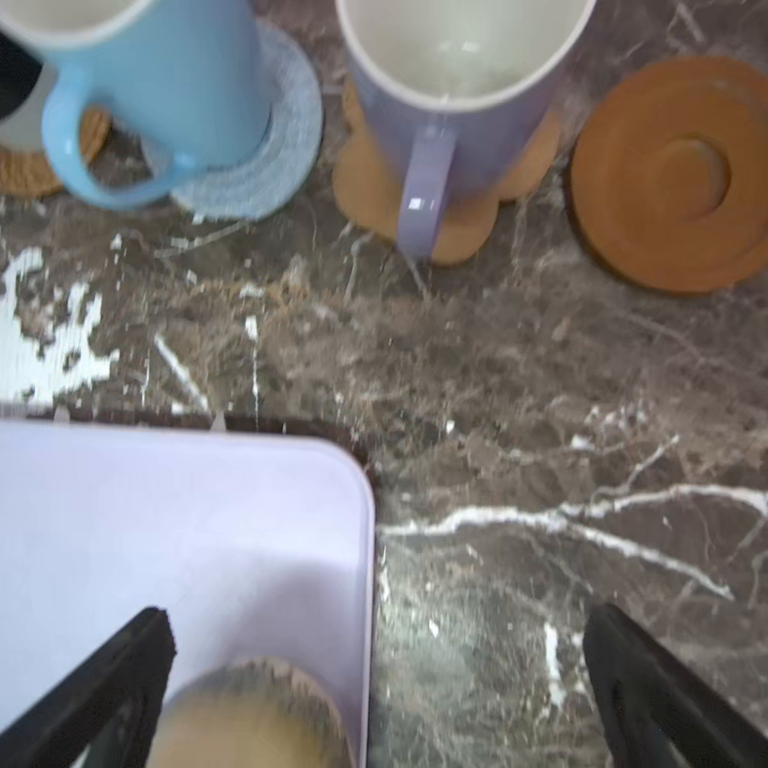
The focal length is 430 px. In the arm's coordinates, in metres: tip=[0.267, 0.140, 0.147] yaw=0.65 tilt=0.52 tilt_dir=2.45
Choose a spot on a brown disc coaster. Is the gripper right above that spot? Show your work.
Brown disc coaster: pixel (689, 173)
Spot straight below the gripper: (403, 493)
Offset right in the image: about 0.142 m
Offset up in the image: about 0.151 m
Image right, in the arm's axes = (cos(yaw), sin(yaw)) = (cos(0.65), sin(0.65)) = (0.796, 0.605)
Image up, in the arm's axes = (-sin(yaw), cos(yaw)) = (-0.605, 0.796)
Move = offset right * image right + offset up * image up = 0.142 * (0.796, 0.605) + 0.151 * (-0.605, 0.796) = (0.022, 0.206) m
New position = tip + move = (0.267, 0.140) + (0.022, 0.206) = (0.289, 0.346) m
Distance to move = sqrt(0.022^2 + 0.206^2) = 0.207 m
Lined up (within 0.02 m)? 0.207 >= 0.02, so no
